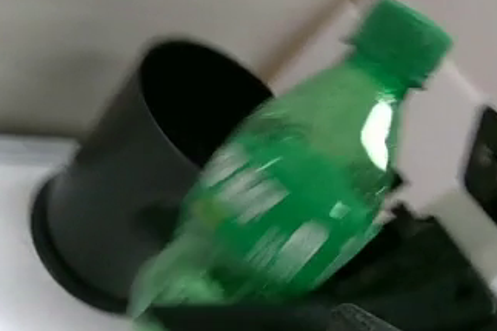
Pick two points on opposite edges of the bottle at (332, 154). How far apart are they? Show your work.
True size ≈ 13.2 cm
Edges: (184, 303), (449, 38)
Size in the image = sqrt((449 - 184)^2 + (303 - 38)^2) = 375 px
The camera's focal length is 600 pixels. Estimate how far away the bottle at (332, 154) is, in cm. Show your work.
Depth = focal length * true size / size in the image = 600 * 13.2 / 375 = 21.1 cm
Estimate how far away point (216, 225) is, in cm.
22.2
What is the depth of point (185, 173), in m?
0.56
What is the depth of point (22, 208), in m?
0.75
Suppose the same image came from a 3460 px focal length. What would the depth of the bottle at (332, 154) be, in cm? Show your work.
Depth = focal length * true size / size in the image = 3460 * 13.2 / 375 = 121.8 cm
